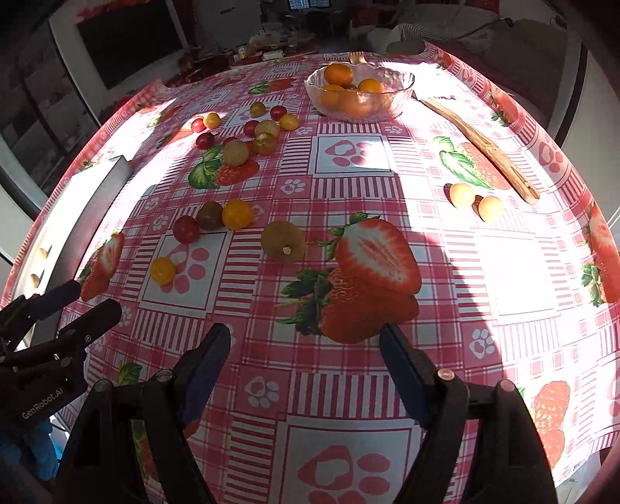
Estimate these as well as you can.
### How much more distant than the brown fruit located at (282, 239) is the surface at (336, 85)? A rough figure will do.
~8 cm.

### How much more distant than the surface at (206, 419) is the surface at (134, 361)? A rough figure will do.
~2 cm.

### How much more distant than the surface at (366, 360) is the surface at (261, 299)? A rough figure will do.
~3 cm.

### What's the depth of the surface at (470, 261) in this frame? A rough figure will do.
~13 cm.

